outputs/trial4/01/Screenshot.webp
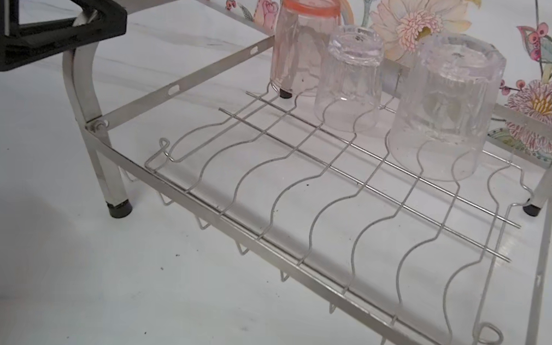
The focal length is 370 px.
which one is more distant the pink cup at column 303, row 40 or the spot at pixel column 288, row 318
the pink cup at column 303, row 40
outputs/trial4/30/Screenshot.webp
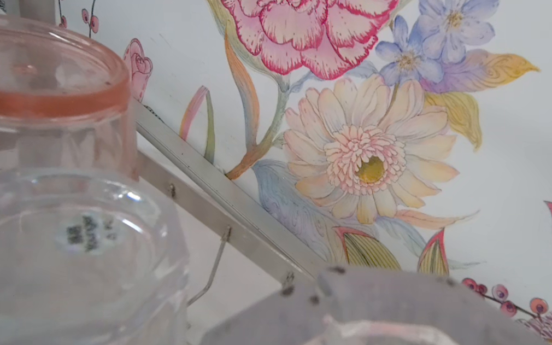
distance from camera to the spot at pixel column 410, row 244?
approx. 25.5 centimeters
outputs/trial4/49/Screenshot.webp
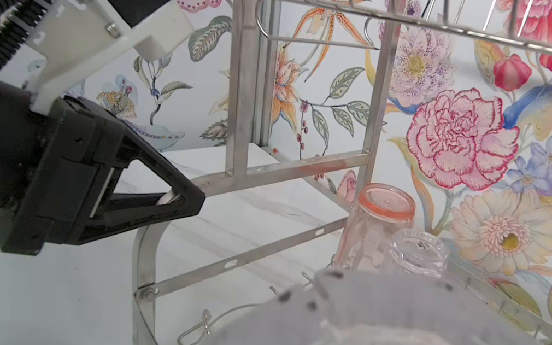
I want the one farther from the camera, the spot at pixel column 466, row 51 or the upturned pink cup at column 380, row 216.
the spot at pixel column 466, row 51
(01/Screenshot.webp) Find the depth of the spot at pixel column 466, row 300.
approx. 26.8 centimeters
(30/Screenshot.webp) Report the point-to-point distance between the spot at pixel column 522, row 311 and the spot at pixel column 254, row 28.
approx. 27.9 centimeters
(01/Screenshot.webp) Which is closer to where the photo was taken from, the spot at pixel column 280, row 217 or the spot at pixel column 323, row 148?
the spot at pixel column 280, row 217
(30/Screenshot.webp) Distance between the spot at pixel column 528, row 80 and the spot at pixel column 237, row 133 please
approx. 23.7 centimeters
